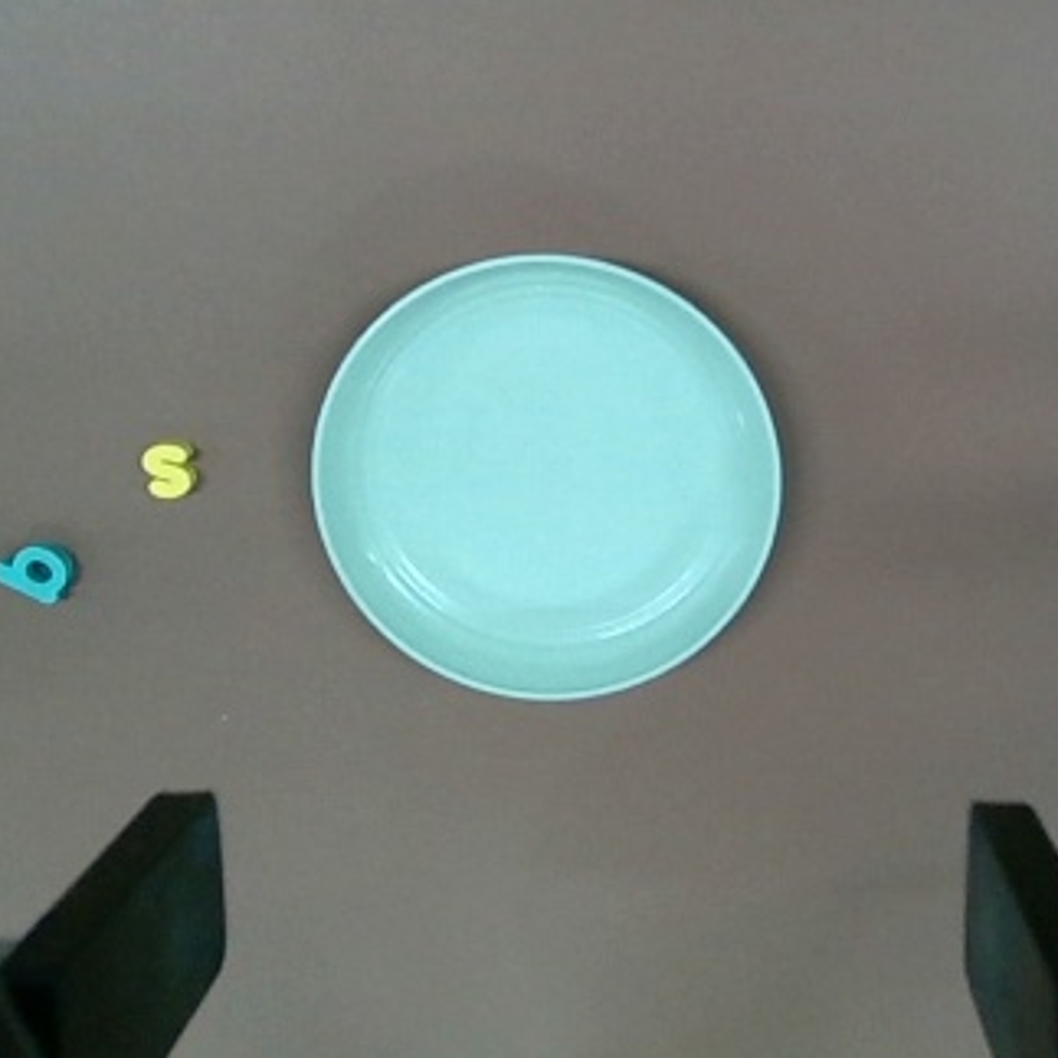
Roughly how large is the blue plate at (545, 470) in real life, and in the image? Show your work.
True span ≈ 19.7 cm
Edges: (383, 314), (709, 641)
Apparent span = √((709 - 383)² + (641 - 314)²) = 462 px
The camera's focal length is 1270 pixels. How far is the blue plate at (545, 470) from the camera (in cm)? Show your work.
Depth = focal length · true span / apparent span = 1270 · 19.7 / 462 = 54.2 cm
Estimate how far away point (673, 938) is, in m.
0.614
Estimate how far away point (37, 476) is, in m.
0.555
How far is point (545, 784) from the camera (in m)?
0.594
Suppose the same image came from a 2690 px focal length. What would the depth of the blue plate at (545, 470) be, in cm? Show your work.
Depth = focal length · true span / apparent span = 2690 · 19.7 / 462 = 114.7 cm
